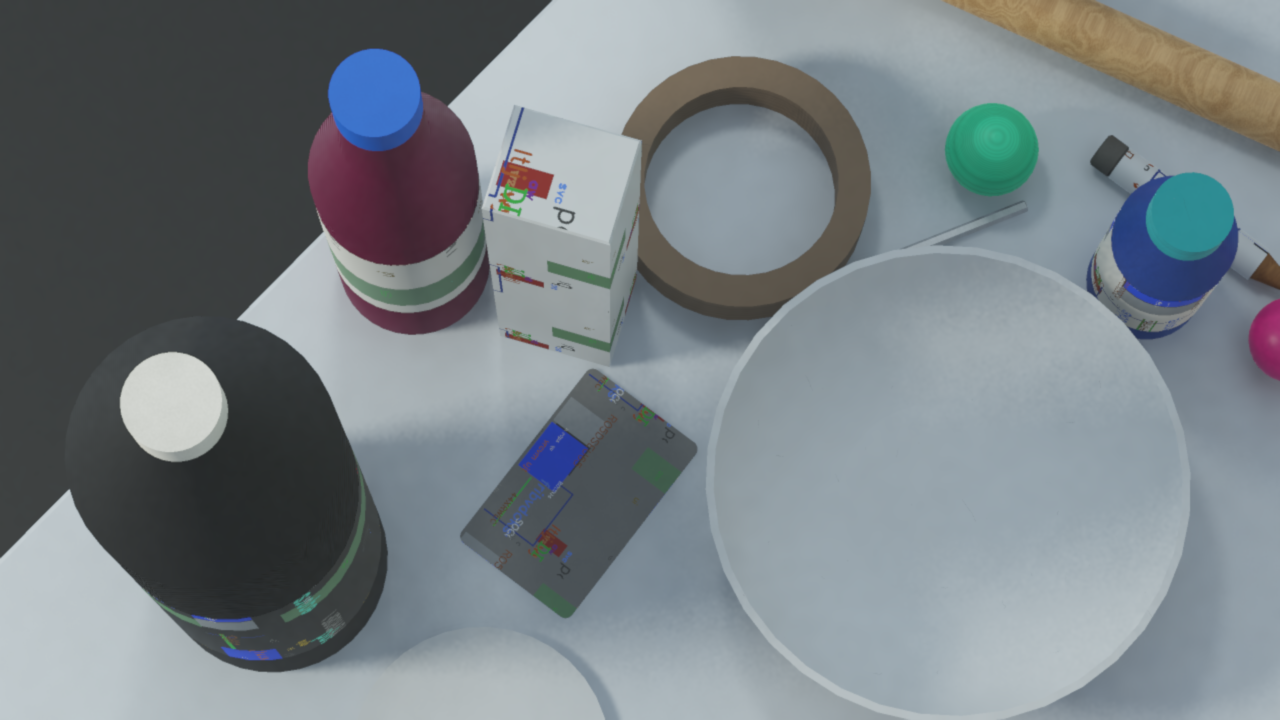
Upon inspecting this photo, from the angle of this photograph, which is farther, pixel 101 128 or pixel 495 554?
pixel 101 128

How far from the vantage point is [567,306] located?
1.214 meters

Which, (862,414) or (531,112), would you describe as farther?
(862,414)

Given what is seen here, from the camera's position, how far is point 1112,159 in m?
1.304

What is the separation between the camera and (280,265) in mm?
1936

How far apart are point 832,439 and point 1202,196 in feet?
0.592

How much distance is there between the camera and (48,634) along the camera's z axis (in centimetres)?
127.5

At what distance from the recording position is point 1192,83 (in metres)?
1.301

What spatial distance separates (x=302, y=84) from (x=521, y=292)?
77.4cm

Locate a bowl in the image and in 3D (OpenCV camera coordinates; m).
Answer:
(948, 484), at (0.120, 0.048, 1.286)

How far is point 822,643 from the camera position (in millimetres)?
1251

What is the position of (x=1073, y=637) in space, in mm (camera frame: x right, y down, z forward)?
(164, 105, 1253)

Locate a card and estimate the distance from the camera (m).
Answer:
[578,493], 1.287 m

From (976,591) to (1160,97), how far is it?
21.1 cm

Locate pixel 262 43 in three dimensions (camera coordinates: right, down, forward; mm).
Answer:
(-224, -188, 1964)

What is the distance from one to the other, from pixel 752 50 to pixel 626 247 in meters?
0.166

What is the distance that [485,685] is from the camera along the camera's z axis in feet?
4.161

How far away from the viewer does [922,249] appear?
4.135ft

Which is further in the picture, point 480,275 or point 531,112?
point 480,275
